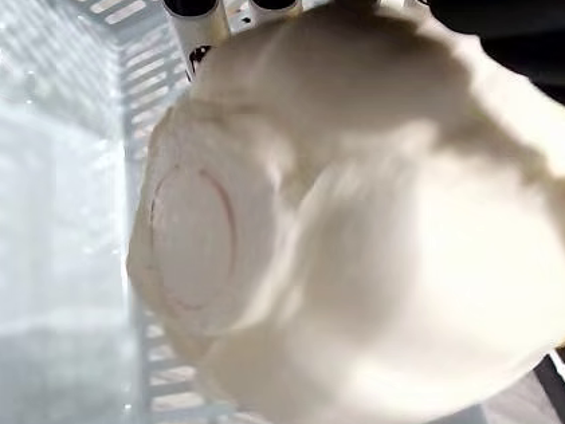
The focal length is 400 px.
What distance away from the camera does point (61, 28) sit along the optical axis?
29.6cm

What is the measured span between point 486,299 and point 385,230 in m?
0.027

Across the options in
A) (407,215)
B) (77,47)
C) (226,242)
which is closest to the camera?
(407,215)

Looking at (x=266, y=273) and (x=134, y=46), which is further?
(x=134, y=46)

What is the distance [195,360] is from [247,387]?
0.059 feet

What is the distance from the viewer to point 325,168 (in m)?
0.086

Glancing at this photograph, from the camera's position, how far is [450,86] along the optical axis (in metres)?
0.082

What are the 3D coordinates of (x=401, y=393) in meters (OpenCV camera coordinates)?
(0.027, 0.041, 0.092)

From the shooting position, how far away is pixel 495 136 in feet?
0.260

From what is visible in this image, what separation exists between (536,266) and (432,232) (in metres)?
0.027

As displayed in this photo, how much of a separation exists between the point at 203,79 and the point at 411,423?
103 mm

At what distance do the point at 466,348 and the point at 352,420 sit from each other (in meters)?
0.033

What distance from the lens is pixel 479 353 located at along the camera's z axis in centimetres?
8.6

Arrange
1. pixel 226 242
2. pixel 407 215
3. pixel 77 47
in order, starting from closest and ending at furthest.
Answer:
1. pixel 407 215
2. pixel 226 242
3. pixel 77 47

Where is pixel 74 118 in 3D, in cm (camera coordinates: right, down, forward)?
(-14.5, -6.7, 30.1)

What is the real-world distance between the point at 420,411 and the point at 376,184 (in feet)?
0.185

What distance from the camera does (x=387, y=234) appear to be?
0.079 meters

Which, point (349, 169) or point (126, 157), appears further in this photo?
point (126, 157)

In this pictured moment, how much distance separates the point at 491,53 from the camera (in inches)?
2.38

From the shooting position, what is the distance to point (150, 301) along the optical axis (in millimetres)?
126

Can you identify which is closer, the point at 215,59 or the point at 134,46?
the point at 215,59

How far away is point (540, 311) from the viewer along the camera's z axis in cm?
8.6

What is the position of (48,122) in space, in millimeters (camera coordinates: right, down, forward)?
(-153, -60, 285)
